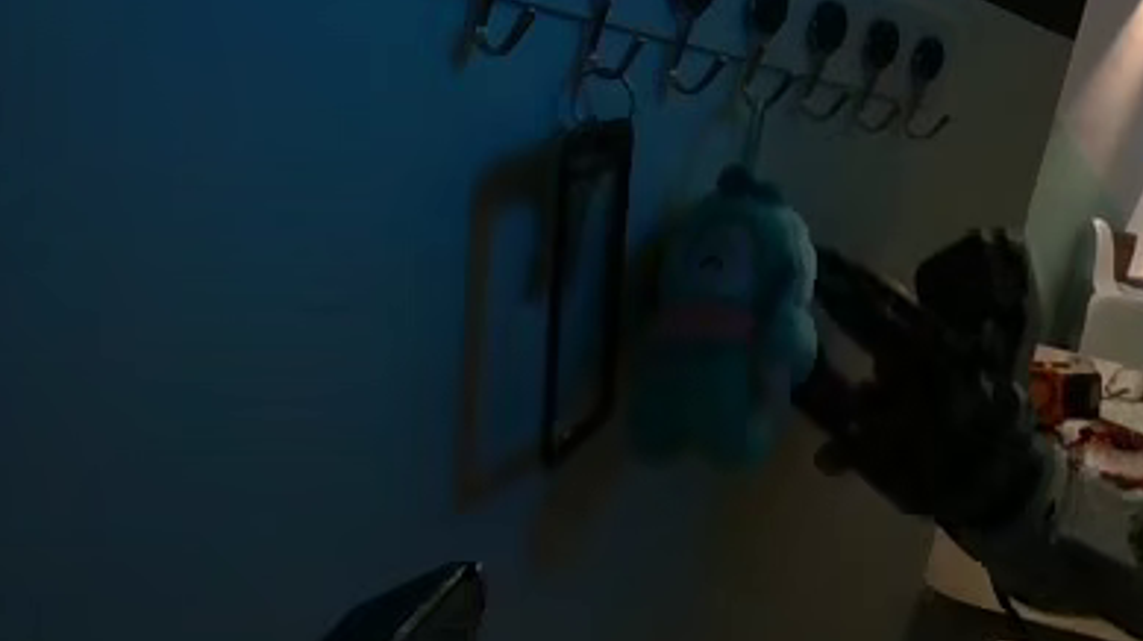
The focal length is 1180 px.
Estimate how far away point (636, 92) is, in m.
0.405
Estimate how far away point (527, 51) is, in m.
0.359
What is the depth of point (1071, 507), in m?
0.533
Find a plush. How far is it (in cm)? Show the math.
Pixel: (730, 348)
Endpoints: (707, 457), (764, 183)
Size in pixels = √((764 - 707)² + (457 - 183)²) = 280 px
Real size ≈ 10.2 cm
Distance = focal length × real size / size in pixels = 1180 × 10.2 / 280 = 43.0 cm
